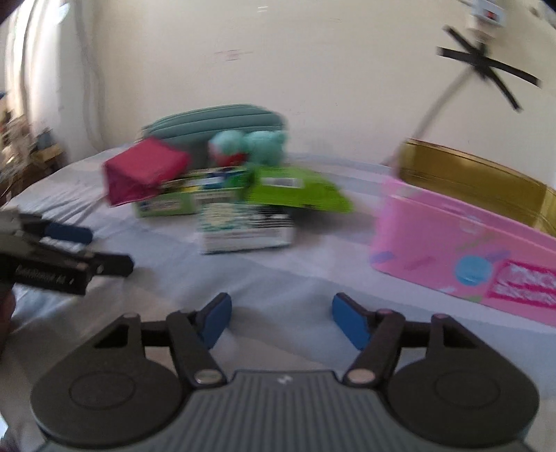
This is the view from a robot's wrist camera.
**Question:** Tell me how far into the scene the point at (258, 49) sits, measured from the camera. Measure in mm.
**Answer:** 407 millimeters

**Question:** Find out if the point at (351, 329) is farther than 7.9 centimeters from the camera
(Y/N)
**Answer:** Y

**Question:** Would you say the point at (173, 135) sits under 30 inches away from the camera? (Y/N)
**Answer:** Y

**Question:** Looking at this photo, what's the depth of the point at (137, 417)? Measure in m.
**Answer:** 0.037 meters

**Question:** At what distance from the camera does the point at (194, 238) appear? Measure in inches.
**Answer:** 8.3 inches

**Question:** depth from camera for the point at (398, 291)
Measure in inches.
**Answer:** 6.3 inches

